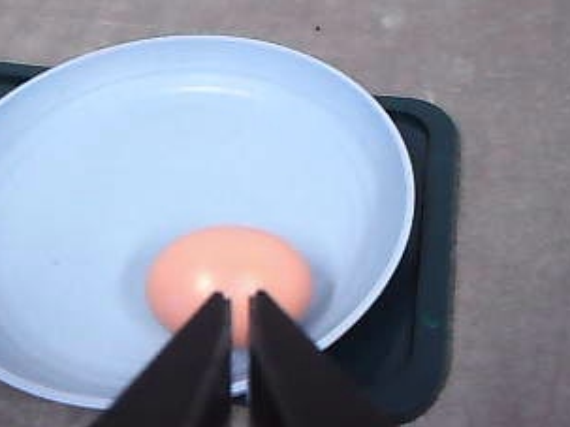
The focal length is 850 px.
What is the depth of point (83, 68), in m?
0.409
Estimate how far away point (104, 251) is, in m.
0.353
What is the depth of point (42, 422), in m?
0.306
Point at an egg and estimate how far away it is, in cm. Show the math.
Position in the image: (234, 260)
Endpoints: (147, 285), (311, 285)
Apparent size = 311 − 147 = 164 px
True size ≈ 5.8 cm
Depth = focal length × true size ÷ apparent size = 850 × 5.8 ÷ 164 = 30.1 cm
